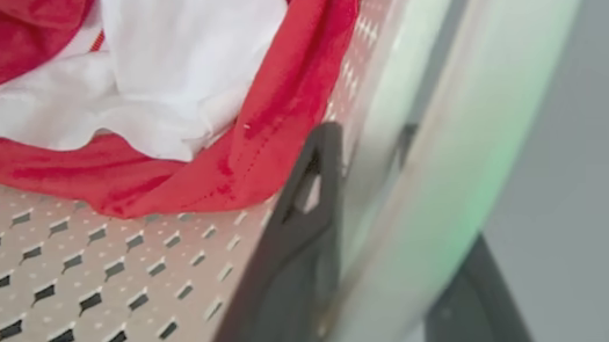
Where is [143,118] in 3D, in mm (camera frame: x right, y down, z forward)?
(-52, -17, 190)

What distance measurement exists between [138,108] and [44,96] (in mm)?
30

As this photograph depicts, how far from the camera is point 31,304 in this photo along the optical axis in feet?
0.586

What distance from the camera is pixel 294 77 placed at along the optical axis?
6.86 inches

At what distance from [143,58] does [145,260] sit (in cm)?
6.5

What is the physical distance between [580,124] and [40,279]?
339 mm

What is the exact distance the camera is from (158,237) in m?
0.198

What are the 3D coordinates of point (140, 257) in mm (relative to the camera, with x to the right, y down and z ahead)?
(-52, 27, 193)

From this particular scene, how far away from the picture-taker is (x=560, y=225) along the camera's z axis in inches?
15.29

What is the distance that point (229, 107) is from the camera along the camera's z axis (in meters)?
0.187

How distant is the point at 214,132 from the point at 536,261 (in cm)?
28.7

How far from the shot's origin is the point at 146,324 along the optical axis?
0.590 ft

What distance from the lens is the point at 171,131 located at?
18.9 cm

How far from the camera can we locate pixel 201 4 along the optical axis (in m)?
0.180

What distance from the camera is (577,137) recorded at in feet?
1.246

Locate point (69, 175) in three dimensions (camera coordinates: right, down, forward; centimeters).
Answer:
(-7.7, 0.1, 19.7)
